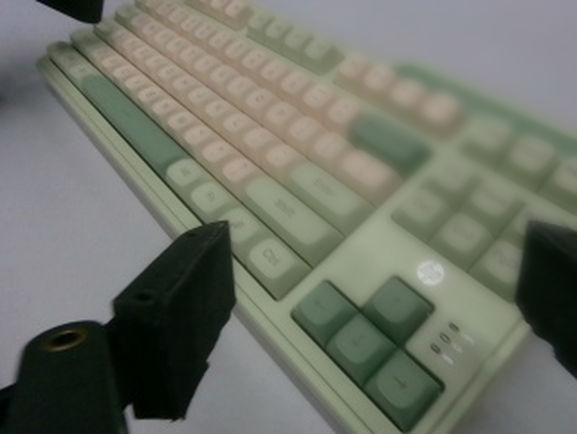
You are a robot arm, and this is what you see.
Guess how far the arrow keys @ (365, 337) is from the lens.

13.2 centimeters

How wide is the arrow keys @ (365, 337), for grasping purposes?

1.6 centimeters

